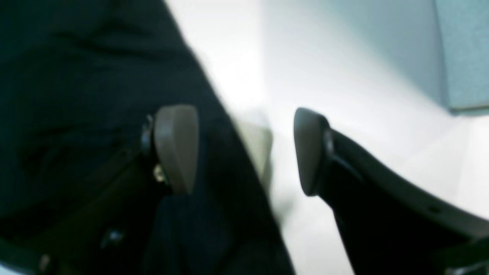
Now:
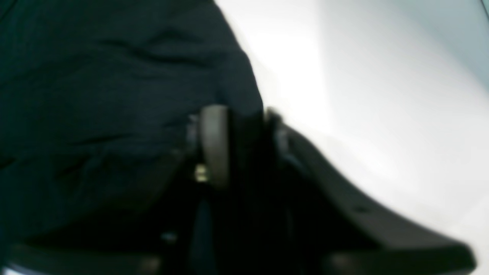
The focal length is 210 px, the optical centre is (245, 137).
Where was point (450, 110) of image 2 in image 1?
[336, 121]
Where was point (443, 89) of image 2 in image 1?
[331, 106]
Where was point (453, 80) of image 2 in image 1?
[339, 98]
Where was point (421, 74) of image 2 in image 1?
[316, 95]
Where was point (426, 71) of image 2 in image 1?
[319, 92]
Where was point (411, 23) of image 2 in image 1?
[310, 55]
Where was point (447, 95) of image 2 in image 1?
[334, 109]
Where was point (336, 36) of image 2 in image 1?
[253, 67]
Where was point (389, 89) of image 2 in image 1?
[292, 106]
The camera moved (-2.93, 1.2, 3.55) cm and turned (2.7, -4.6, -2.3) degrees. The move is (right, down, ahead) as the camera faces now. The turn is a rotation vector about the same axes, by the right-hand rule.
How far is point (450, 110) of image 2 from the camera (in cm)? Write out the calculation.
Same point in image 1: (336, 121)
Lens distortion: small
Corrected for the turn = (336, 121) rotated by (-2.7, 4.6, 2.3) degrees = (357, 135)
Shift in x = 357 - 450 = -93 px
Pixels from centre = 357 - 245 = 112 px
Depth = (focal length × move right - pixels from centre × move ahead) / shift = (210 × (-2.93) - 112 × 3.55) / (-93) = (-615.3 - 397.6) / (-93) = -1012.9 / (-93) = 10.9 cm
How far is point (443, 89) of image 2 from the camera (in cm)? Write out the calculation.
Same point in image 1: (331, 106)
Lens distortion: small
Corrected for the turn = (331, 106) rotated by (-2.7, 4.6, 2.3) degrees = (352, 119)
Shift in x = 352 - 443 = -91 px
Pixels from centre = 352 - 245 = 107 px
Depth = (focal length × move right - pixels from centre × move ahead) / shift = (210 × (-2.93) - 107 × 3.55) / (-91) = (-615.3 - 379.85) / (-91) = -995.15 / (-91) = 10.9 cm
